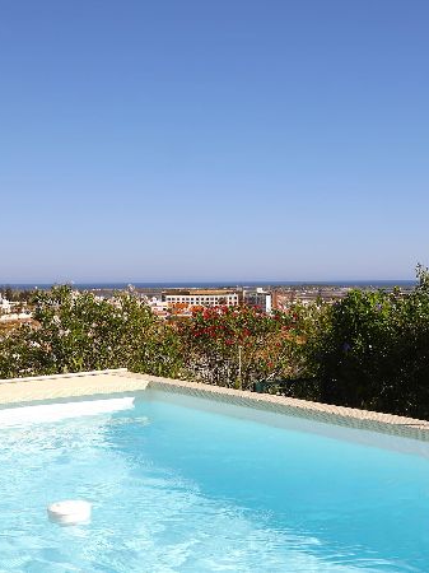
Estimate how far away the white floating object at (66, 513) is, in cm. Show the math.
Edge pixels: (46, 512), (91, 512)
Real size ≈ 27.9 cm
Apparent size = 91 - 46 = 45 px
Focal length ≈ 850 px
Depth = focal length * real size / apparent size = 850 * 27.9 / 45 = 527.0 cm
